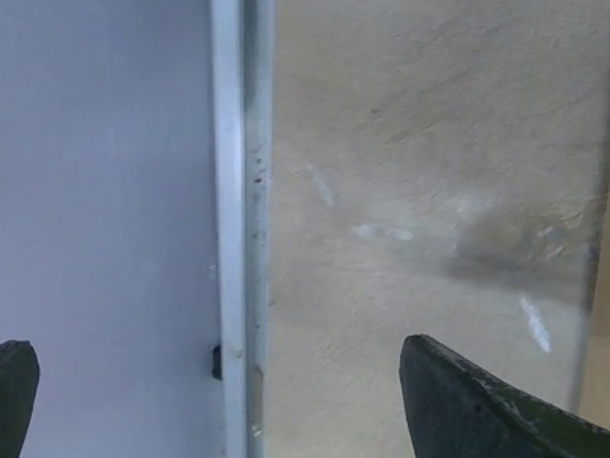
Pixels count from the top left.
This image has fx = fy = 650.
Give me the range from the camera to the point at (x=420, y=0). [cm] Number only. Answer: 14.1
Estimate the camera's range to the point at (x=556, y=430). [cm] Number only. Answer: 9.2
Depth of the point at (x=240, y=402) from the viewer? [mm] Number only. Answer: 261
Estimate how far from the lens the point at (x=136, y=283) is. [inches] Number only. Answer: 9.0
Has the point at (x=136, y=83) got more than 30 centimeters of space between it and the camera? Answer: no
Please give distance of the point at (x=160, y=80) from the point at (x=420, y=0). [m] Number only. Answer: 0.093
